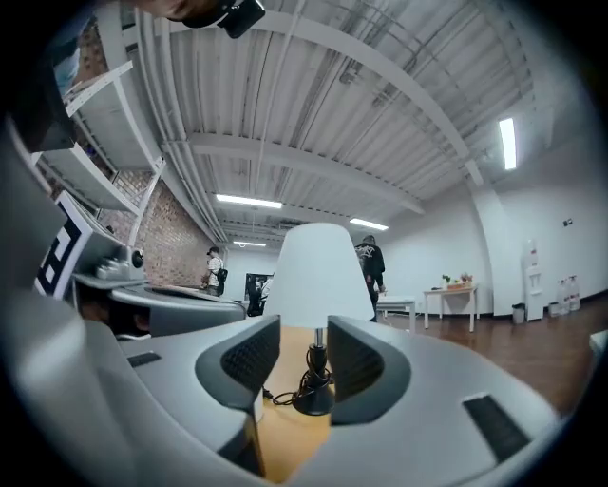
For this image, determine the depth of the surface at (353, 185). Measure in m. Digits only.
2.22

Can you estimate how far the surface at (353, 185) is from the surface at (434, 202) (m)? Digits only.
2.18

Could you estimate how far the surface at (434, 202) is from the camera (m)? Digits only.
2.54

